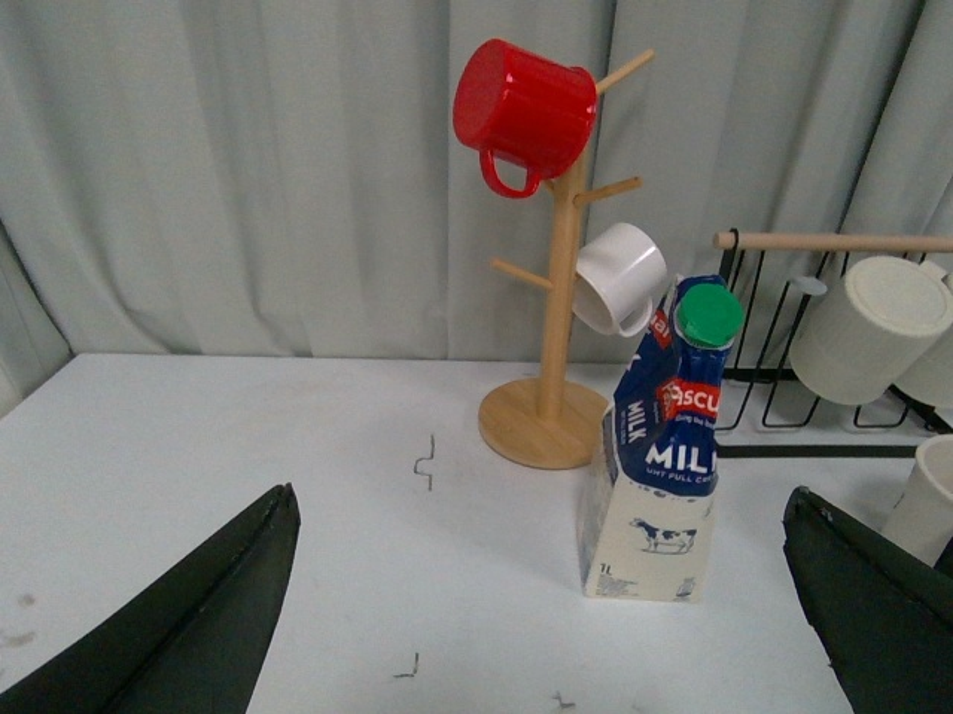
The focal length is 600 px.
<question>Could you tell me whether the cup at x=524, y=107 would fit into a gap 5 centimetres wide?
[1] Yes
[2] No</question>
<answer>2</answer>
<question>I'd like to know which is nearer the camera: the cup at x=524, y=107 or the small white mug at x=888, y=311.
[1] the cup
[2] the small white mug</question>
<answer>1</answer>
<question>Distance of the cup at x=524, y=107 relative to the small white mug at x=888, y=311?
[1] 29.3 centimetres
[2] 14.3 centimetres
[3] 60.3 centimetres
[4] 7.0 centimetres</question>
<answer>1</answer>
